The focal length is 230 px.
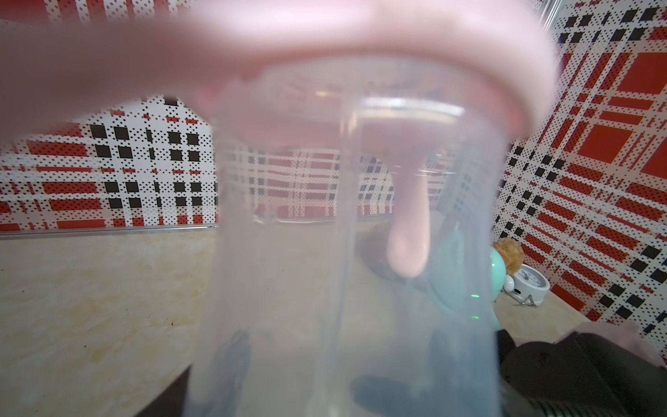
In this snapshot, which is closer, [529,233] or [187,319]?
[187,319]

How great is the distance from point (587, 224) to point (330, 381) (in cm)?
75.6

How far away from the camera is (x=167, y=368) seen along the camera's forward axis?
0.274 meters

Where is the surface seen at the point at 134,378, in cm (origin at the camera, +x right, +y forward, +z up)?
(-22.6, 26.1, -18.0)

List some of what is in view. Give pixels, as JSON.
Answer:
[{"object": "pink handle ring", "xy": [360, 43]}]

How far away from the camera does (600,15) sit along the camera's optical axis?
1.833 ft

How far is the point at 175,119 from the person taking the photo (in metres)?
0.446

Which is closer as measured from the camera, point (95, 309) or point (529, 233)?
point (95, 309)

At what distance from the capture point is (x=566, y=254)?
619mm

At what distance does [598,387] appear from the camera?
0.109 m

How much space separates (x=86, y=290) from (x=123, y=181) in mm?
210

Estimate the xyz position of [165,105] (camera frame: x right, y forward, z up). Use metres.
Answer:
(-0.314, 0.429, 0.173)

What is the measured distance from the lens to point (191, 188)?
0.519 m

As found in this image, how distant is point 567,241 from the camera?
0.619m

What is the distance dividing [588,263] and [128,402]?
2.996 ft

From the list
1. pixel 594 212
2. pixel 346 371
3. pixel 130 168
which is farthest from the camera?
pixel 594 212

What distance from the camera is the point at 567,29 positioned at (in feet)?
2.013

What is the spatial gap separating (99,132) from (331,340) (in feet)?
1.737
